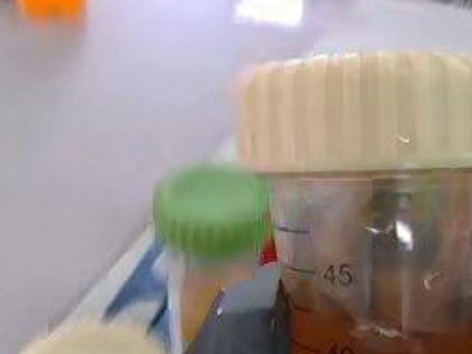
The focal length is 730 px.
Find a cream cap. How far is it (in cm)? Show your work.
Pixel: (336, 113)
Opposite edges: (377, 54), (377, 170)
Apparent span = 170 − 54 = 116 px
Physical span ≈ 1.1 cm
Distance from the camera = focal length × physical span / apparent span = 730 × 1.1 / 116 = 6.9 cm
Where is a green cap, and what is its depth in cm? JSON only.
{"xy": [209, 205], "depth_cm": 19.9}
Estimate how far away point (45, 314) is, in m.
0.333
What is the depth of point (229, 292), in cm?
8.7
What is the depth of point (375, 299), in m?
0.080
